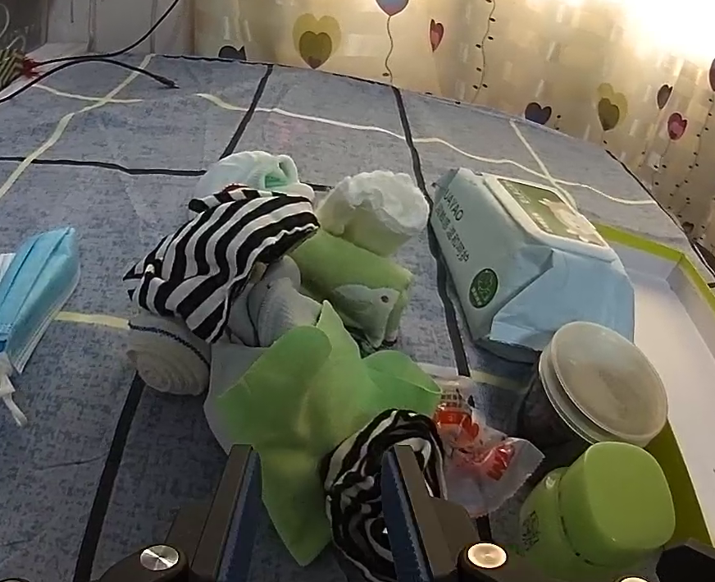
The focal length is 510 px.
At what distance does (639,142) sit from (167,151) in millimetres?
721

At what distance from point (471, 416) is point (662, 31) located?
75.2cm

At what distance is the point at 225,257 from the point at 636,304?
13.59 inches

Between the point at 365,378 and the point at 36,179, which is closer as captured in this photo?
the point at 365,378

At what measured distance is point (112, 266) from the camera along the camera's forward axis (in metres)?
0.27

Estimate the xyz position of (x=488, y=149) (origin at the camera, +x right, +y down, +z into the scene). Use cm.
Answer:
(14.7, -15.8, 53.6)

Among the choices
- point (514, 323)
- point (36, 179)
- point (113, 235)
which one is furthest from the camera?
point (36, 179)

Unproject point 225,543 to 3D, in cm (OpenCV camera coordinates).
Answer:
(-2.3, 4.4, 7.8)

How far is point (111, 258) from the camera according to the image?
0.28 m

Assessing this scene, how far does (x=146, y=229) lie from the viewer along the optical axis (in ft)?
0.99

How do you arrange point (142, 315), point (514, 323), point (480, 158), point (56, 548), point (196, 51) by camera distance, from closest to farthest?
point (56, 548) < point (142, 315) < point (514, 323) < point (480, 158) < point (196, 51)

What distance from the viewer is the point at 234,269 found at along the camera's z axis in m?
0.17

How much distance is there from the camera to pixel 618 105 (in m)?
0.70

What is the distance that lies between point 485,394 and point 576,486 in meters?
0.10

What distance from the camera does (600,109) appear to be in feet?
2.38

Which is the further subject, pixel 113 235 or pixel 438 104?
pixel 438 104

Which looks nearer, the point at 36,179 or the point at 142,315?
the point at 142,315

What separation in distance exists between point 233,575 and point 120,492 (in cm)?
13.1

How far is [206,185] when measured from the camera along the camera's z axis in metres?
0.31

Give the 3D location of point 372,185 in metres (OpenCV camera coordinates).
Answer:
(0.007, -0.047, 0.223)

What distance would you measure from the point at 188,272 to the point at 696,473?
31.0 cm

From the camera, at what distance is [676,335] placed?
14.18 inches

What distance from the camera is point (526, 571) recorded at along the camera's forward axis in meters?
0.07
